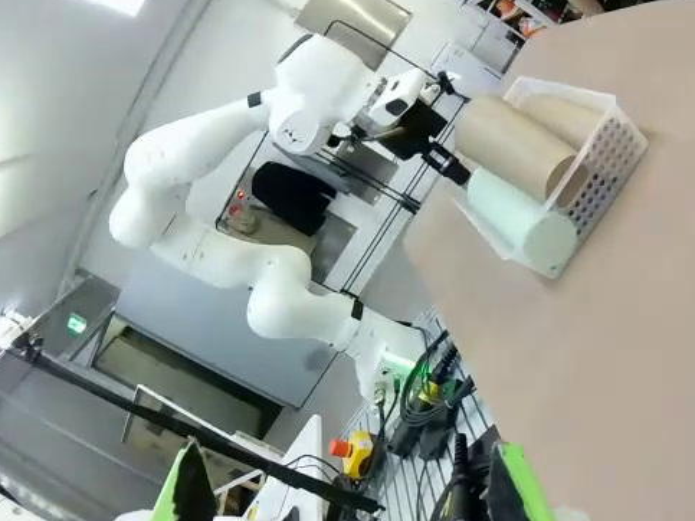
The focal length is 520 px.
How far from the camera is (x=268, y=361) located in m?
4.211

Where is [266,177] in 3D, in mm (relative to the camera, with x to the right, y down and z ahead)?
(-644, -668, 4120)

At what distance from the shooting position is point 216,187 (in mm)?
4241

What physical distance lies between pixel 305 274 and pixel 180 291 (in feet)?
10.454

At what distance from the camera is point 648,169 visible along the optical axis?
484 millimetres

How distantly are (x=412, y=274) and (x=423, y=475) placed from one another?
110.54 inches

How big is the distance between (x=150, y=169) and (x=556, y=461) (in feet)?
2.524

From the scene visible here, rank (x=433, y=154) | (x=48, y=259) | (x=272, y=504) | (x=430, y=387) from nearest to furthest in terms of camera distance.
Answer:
(x=433, y=154)
(x=430, y=387)
(x=272, y=504)
(x=48, y=259)

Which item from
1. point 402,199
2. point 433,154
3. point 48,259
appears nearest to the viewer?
point 433,154

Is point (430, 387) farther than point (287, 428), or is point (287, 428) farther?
point (287, 428)

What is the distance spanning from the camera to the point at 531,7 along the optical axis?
2.654m

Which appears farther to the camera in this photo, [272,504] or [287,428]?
[287,428]

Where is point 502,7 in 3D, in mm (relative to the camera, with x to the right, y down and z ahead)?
(990, -1634, 2982)

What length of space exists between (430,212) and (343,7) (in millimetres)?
3384

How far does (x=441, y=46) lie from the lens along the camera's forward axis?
3.978m

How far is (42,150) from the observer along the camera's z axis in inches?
109.25

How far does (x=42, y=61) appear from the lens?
2282mm

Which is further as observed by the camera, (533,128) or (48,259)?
(48,259)

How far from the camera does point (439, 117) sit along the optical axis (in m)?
0.698

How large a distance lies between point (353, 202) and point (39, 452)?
120.41 inches

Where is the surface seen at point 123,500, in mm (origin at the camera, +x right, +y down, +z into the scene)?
(-1374, 1439, 2731)

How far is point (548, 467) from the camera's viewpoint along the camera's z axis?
0.408 meters

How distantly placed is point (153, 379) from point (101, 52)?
3353mm
